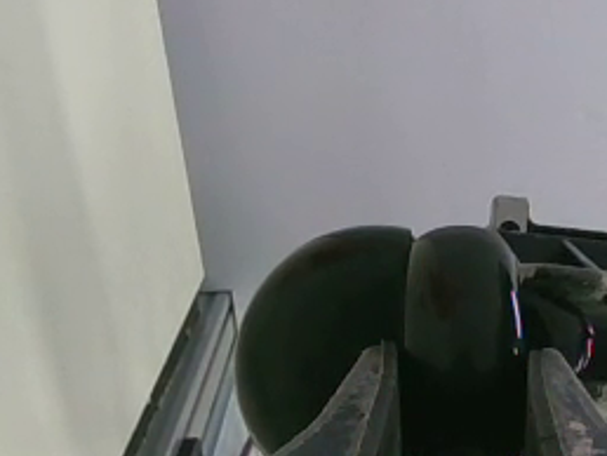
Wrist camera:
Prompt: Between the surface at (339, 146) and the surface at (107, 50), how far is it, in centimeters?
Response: 25.5 cm.

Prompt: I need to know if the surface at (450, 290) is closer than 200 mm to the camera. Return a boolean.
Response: True

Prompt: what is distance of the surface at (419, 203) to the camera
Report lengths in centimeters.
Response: 78.6 cm.

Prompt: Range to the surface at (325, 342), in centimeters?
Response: 15.3 cm.

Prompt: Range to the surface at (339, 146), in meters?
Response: 0.777 m.

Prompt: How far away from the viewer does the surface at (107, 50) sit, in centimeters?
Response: 56.9 cm.

